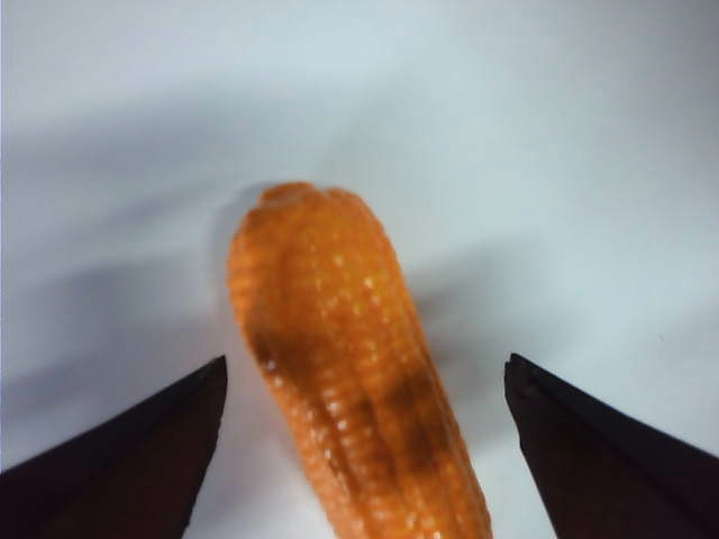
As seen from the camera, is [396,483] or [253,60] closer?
[396,483]

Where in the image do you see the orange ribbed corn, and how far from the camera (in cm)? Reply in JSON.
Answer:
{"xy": [349, 383], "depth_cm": 12.6}

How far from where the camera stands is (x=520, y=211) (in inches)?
7.58

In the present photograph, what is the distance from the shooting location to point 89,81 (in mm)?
178

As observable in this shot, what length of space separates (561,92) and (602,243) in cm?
6.1

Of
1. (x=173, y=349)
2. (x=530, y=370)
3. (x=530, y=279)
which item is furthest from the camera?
(x=530, y=279)

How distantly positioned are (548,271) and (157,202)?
0.467 feet

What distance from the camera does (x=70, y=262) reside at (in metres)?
0.17

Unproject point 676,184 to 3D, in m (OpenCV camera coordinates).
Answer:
(0.122, -0.034, 0.203)

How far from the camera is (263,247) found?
13.2 cm

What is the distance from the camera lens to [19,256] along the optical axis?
0.17 metres

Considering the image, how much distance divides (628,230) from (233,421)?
0.16 metres

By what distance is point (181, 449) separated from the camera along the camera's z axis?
10.4cm

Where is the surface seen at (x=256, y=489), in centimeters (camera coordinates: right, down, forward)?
(-3.6, 7.1, 16.6)

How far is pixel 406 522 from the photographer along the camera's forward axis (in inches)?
4.88

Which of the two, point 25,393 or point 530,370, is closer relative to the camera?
point 530,370

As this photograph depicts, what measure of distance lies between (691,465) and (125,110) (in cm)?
18.8

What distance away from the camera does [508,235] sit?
0.19m
